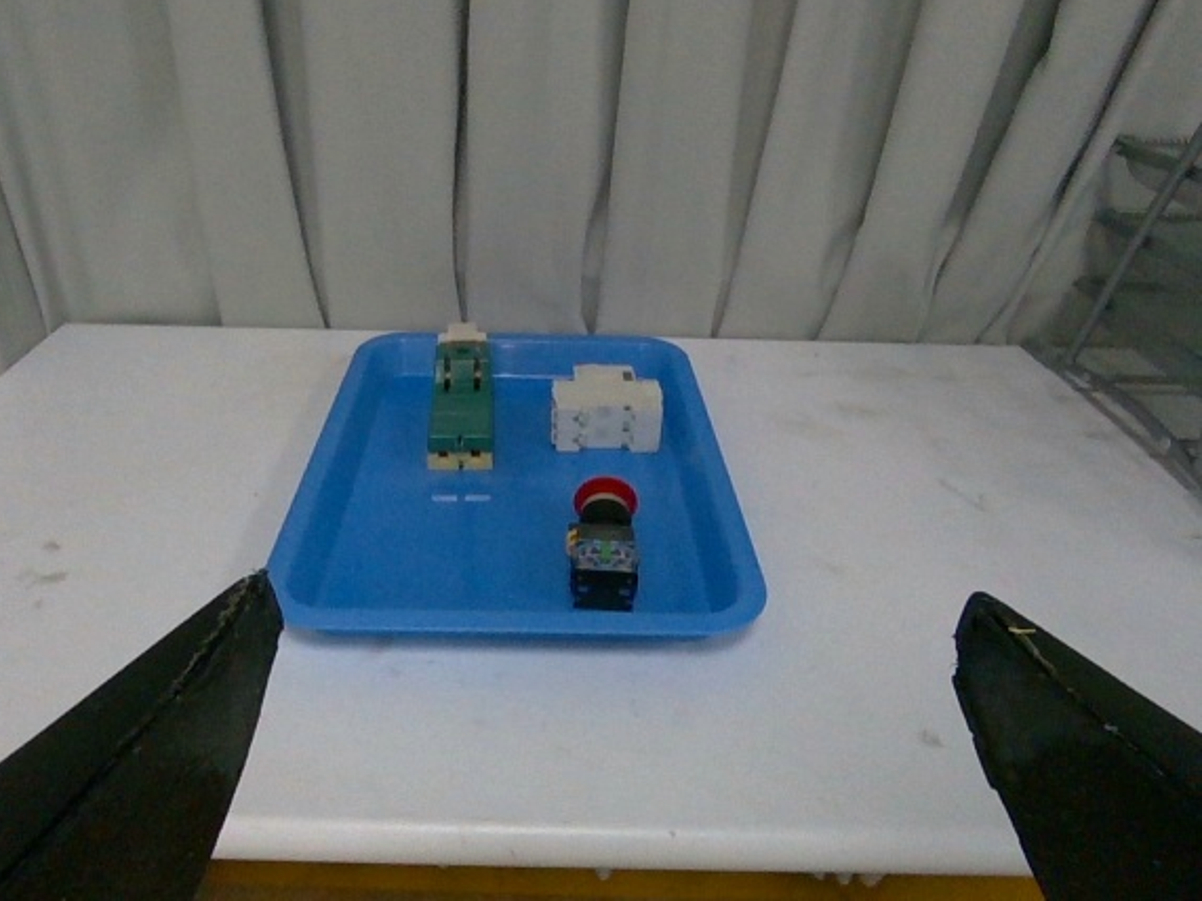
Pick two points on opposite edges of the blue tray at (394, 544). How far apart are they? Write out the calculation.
Actual size ≈ 25.8 cm
Edges: (301, 482), (730, 489)
Size in pixels = √((730 - 301)² + (489 - 482)²) = 429 px
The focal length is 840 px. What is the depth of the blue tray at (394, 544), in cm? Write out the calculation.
Depth = focal length · actual size / size in pixels = 840 · 25.8 / 429 = 50.5 cm
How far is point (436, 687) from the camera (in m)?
0.42
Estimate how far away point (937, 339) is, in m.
0.76
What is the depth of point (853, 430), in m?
0.64
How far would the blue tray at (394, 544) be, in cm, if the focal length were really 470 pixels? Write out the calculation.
Depth = focal length · actual size / size in pixels = 470 · 25.8 / 429 = 28.3 cm
